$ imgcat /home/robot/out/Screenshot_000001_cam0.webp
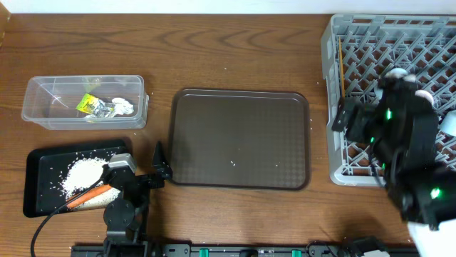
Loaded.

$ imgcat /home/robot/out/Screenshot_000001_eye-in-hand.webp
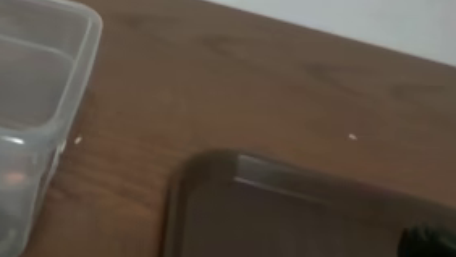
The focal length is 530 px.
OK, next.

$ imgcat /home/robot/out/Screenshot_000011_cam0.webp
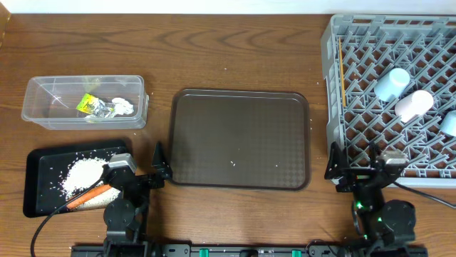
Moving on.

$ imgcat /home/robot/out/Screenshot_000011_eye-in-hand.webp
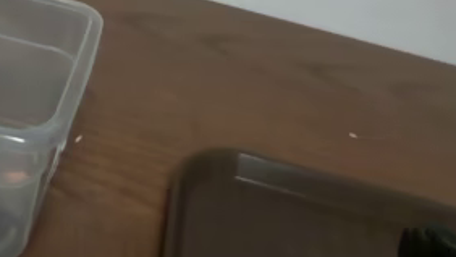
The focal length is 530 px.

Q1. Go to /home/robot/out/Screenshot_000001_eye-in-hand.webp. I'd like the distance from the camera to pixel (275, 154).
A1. 42.0 centimeters

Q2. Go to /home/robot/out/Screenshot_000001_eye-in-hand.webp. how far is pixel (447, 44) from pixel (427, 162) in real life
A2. 23.0 centimeters

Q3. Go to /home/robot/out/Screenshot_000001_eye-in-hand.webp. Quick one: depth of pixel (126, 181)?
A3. 34.5 centimeters

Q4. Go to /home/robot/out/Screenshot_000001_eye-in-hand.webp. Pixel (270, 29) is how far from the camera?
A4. 59.7 centimeters

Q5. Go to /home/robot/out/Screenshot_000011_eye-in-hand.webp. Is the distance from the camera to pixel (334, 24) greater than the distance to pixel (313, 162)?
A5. Yes

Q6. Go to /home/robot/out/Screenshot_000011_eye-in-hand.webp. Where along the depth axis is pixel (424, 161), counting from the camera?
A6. 47.9 centimeters

